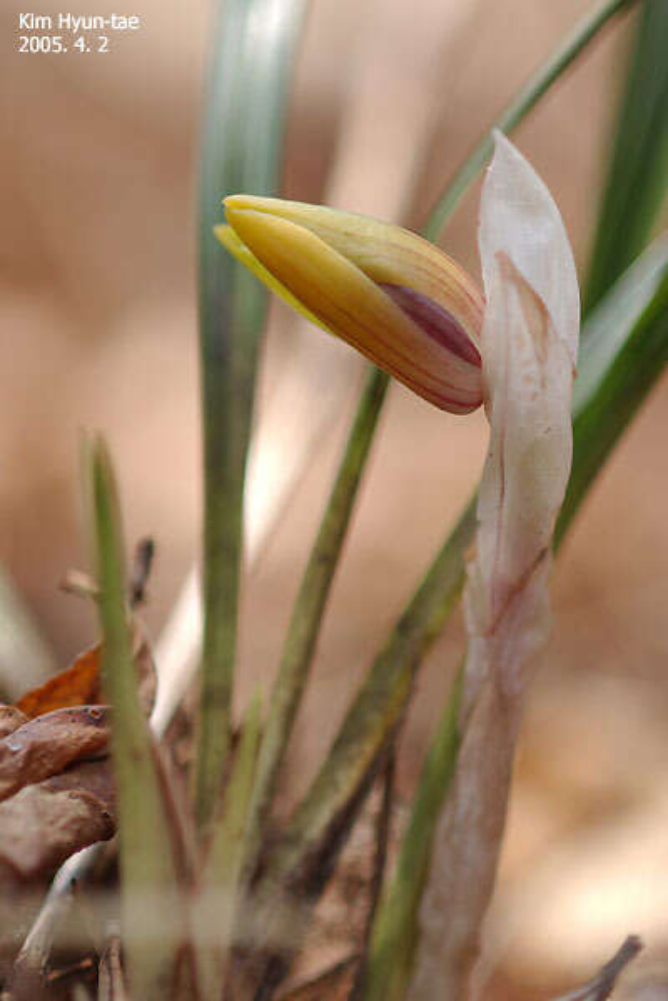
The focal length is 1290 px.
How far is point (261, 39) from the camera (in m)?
0.167
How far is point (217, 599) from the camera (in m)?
0.150
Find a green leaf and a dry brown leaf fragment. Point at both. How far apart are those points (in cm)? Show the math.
Green leaf: at (313, 599), depth ≈ 14.1 cm
Dry brown leaf fragment: at (67, 686), depth ≈ 13.1 cm
Difference across the image ≈ 2.6 cm
Depth difference = 14.1 - 13.1 = 1.0 cm
Total distance = sqrt(difference across the image^2 + depth difference^2) = sqrt(2.6^2 + 1.0^2) = 2.8 cm
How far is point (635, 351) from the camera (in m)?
0.134
